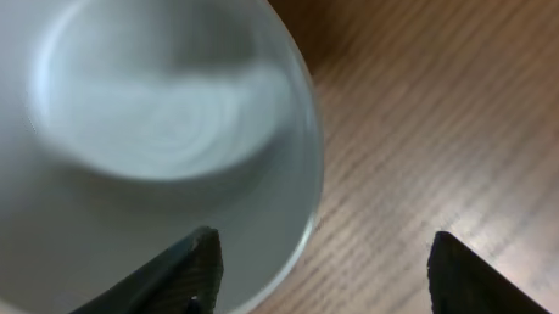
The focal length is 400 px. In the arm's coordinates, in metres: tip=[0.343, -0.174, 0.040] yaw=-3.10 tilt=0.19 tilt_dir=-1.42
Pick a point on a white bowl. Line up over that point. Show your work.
White bowl: pixel (122, 138)
Going straight down, the gripper lands at: (324, 176)
Gap right in the image ≈ -0.073 m
Gap up in the image ≈ 0.015 m
Image right, in the arm's axes = (cos(yaw), sin(yaw)) = (cos(-3.10), sin(-3.10)) = (-0.999, -0.042)
Image up, in the arm's axes = (-sin(yaw), cos(yaw)) = (0.042, -0.999)
Move = gap right × image right + gap up × image up = -0.073 × (-0.999, -0.042) + 0.015 × (0.042, -0.999) = (0.074, -0.012) m
Target = tip + move = (0.343, -0.174) + (0.074, -0.012) = (0.417, -0.186) m
Distance to move = √(0.074² + (-0.012)²) = 0.075 m
Already lined up (within 0.02 m)? 0.075 ≥ 0.02, so no
